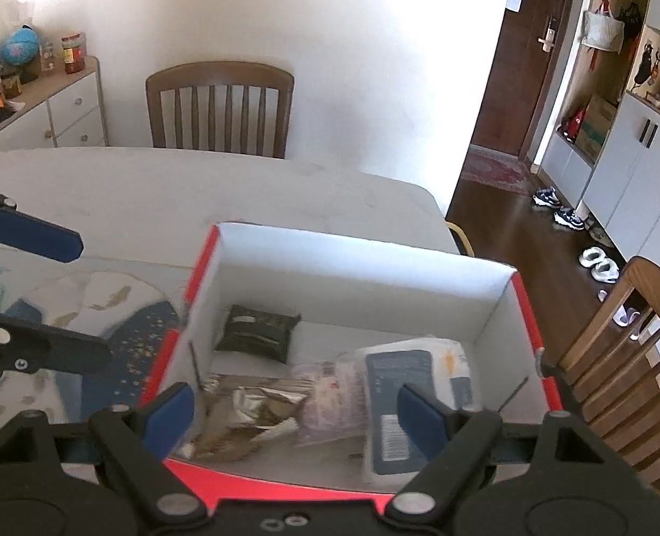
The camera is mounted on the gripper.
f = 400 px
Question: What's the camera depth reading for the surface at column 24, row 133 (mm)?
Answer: 784

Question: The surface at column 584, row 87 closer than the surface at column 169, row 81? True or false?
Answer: false

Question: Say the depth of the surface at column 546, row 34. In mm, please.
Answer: 2172

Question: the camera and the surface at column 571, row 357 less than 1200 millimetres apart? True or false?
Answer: true

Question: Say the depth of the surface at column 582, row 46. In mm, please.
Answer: 2032

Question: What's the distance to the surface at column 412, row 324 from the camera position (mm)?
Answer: 399

